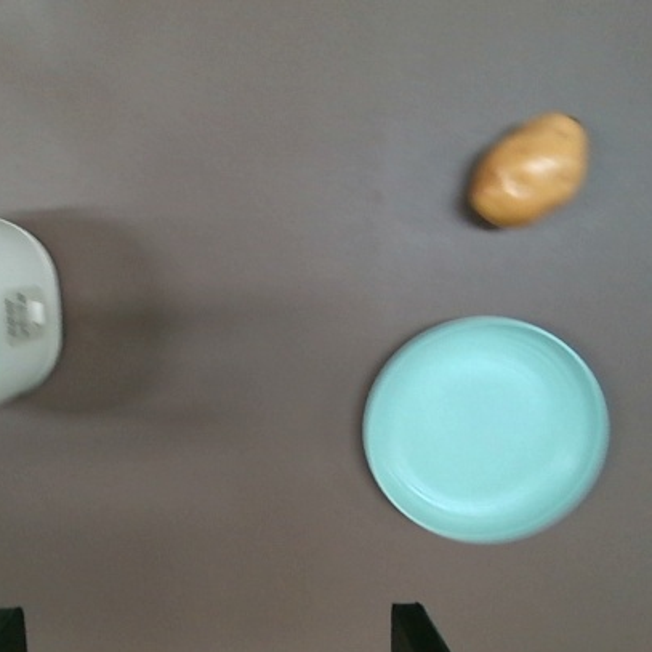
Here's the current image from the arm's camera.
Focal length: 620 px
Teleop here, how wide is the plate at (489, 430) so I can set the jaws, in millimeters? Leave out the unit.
200
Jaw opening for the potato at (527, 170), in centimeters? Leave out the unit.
6.7
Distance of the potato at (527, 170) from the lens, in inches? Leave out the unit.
17.9
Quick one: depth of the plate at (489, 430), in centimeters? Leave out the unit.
54.2
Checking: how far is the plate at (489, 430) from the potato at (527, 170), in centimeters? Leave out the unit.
21.7
